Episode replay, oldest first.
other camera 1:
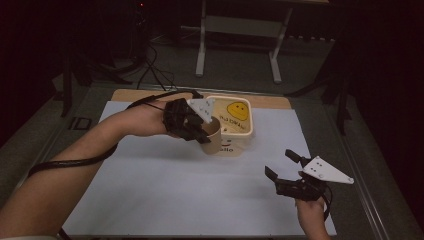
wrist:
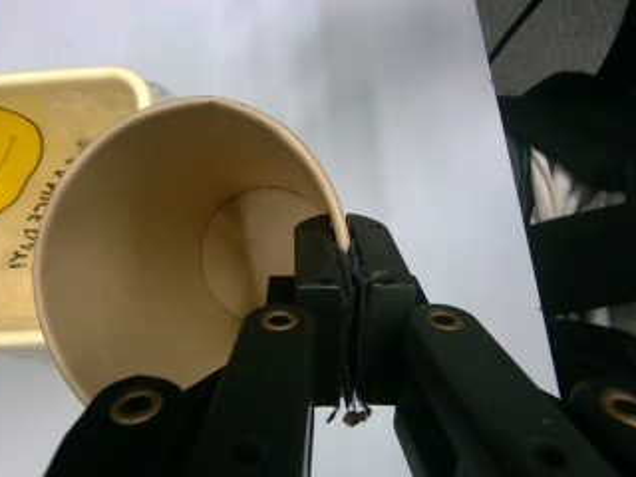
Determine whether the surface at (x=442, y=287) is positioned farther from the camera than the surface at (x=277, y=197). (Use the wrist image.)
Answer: yes
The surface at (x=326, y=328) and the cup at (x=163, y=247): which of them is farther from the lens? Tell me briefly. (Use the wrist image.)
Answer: The cup at (x=163, y=247) is further.
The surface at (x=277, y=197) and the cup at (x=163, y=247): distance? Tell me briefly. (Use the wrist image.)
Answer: Around 2.1 inches.
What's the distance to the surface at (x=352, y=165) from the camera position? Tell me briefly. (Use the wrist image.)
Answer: About 14.8 inches from the camera.
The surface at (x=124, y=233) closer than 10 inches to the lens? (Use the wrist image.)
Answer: yes
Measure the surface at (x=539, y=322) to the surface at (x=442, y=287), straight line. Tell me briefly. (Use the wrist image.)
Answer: I'd say 3.0 inches.
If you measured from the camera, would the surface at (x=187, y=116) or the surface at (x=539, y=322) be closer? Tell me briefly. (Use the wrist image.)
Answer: That's the surface at (x=187, y=116).
